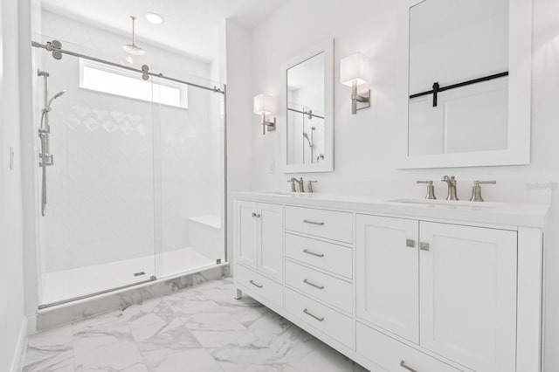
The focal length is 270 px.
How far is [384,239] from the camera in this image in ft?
3.94

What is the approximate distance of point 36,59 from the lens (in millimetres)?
1894

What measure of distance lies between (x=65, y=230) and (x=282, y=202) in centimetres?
195

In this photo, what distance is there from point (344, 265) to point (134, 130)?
2281mm

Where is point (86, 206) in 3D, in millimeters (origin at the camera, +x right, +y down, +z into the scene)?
(-1766, 188, 2467)

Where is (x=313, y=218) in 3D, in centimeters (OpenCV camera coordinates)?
(19, 19, 153)

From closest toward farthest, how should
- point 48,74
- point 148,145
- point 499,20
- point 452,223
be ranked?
point 452,223
point 499,20
point 48,74
point 148,145

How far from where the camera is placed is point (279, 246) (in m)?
1.76

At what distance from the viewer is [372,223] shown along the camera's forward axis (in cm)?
125

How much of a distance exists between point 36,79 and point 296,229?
81.7 inches

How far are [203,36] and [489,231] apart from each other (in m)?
3.32

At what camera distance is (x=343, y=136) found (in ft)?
6.66

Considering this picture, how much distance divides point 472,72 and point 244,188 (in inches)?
85.2

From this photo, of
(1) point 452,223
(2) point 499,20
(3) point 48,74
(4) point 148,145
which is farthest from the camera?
(4) point 148,145

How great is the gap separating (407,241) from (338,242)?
0.36 metres

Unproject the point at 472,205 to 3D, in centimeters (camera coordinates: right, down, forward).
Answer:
(89, 9, 123)

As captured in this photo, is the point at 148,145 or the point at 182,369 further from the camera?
the point at 148,145

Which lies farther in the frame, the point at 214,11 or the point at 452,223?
the point at 214,11

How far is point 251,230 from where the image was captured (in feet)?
6.61

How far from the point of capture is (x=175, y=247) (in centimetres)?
272

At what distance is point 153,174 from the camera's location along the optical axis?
263cm

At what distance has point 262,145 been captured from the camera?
2.84 metres

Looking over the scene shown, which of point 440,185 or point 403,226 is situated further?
point 440,185
